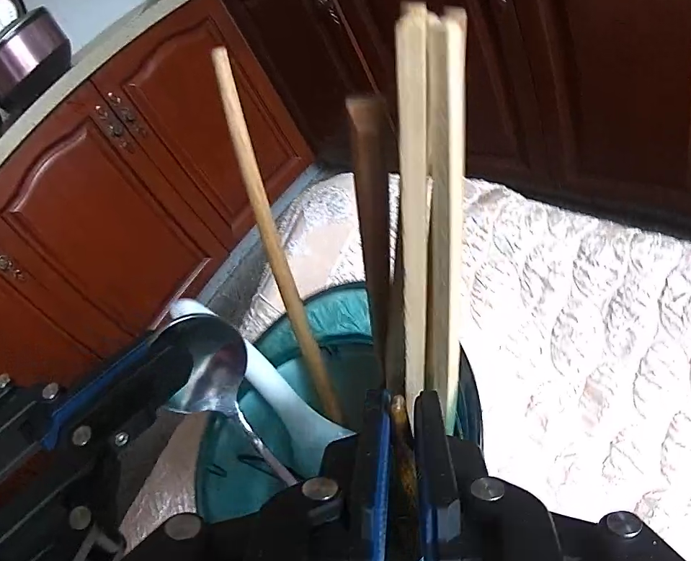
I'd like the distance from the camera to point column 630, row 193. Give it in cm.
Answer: Around 79.1 centimetres.
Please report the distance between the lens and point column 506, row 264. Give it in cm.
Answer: Around 25.7 centimetres.
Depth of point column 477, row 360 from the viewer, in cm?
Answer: About 25.9 centimetres.
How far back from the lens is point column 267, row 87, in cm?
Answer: The depth is 124.5 centimetres.
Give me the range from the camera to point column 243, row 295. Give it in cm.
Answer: Somewhere near 130.7 centimetres.
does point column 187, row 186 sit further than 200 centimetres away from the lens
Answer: No
